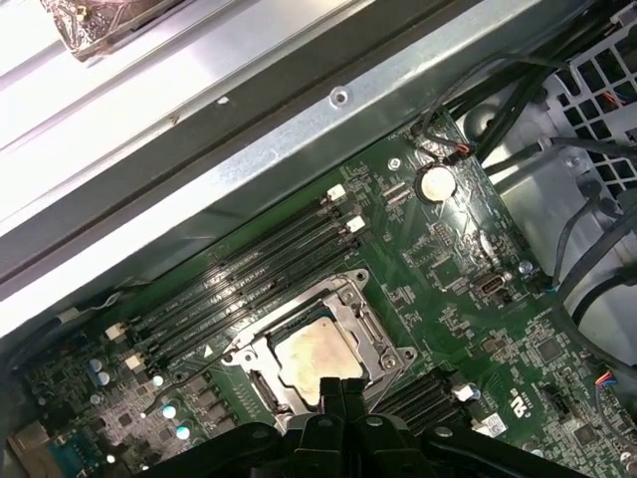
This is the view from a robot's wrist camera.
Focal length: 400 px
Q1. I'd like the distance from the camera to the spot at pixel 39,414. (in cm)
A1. 22.5 centimeters

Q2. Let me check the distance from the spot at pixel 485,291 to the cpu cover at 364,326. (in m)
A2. 0.072 meters

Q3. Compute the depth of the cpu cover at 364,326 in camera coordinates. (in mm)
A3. 232 millimeters

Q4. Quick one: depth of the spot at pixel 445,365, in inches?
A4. 9.5 inches

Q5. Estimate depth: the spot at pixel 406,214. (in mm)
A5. 236 millimeters

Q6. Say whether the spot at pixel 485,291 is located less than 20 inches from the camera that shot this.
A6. yes

